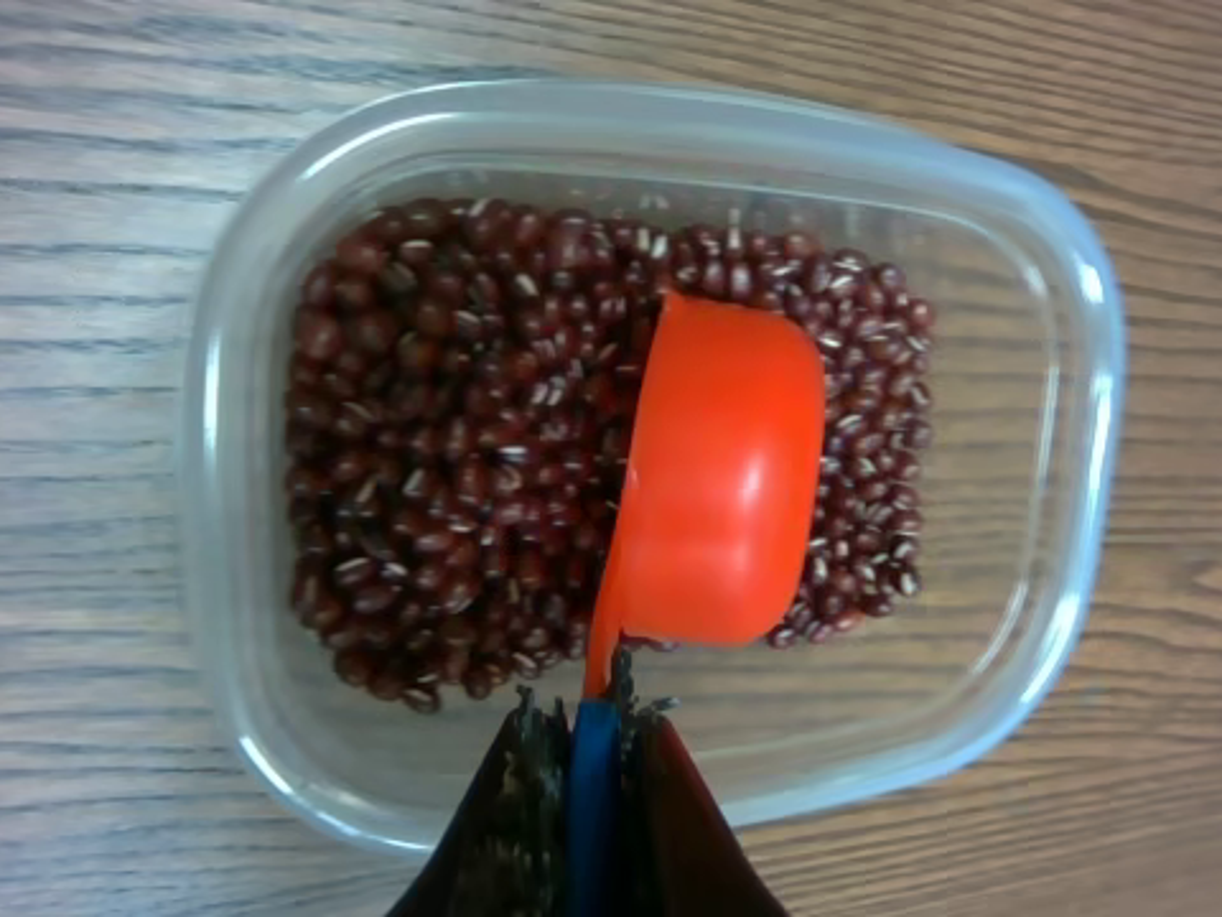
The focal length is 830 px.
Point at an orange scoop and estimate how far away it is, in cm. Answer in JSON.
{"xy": [703, 472], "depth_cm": 13.0}
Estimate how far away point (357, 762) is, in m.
0.19
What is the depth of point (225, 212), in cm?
16.6
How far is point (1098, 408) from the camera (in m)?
0.15
